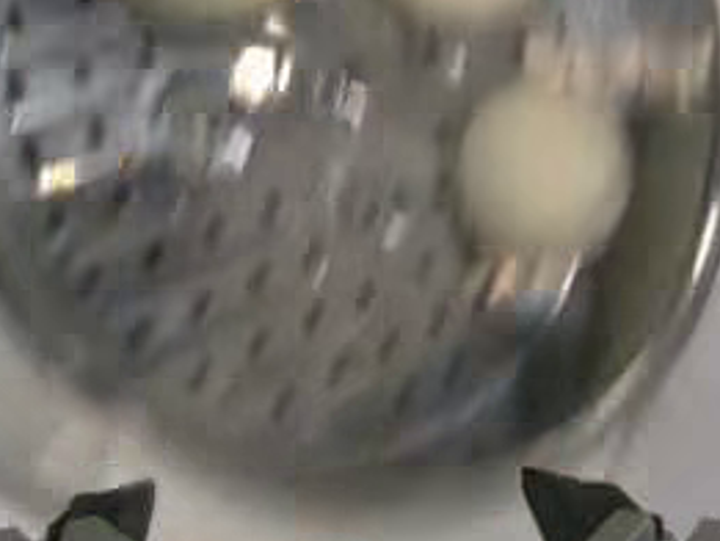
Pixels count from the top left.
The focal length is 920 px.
Q: If I drew a straight line from the steamer at x=244, y=258 to pixel x=688, y=456, how long would it be (mm)? No need to be exact.
A: 366
Q: dist pixel x=393, y=189 to pixel x=382, y=64 (mm)? No need to be exact.
A: 50
Q: pixel x=688, y=456 or the steamer at x=244, y=258 nearer to camera
A: steamer at x=244, y=258
Q: Can you tell me which is farther away, pixel x=6, y=255 or pixel x=382, y=64?
A: pixel x=382, y=64
